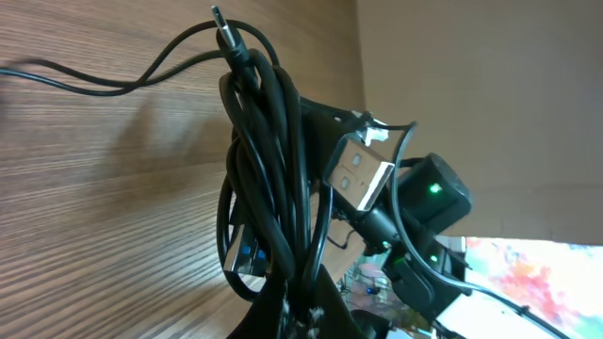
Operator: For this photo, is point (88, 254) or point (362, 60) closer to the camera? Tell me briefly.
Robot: Between point (362, 60) and point (88, 254), the nearer to the camera turns out to be point (88, 254).
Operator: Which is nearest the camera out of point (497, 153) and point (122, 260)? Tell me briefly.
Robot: In the comparison between point (497, 153) and point (122, 260), the closer to the camera is point (122, 260).
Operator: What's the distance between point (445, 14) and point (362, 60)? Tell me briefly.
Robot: Straight-line distance, point (445, 14) to point (362, 60): 9.3 inches.
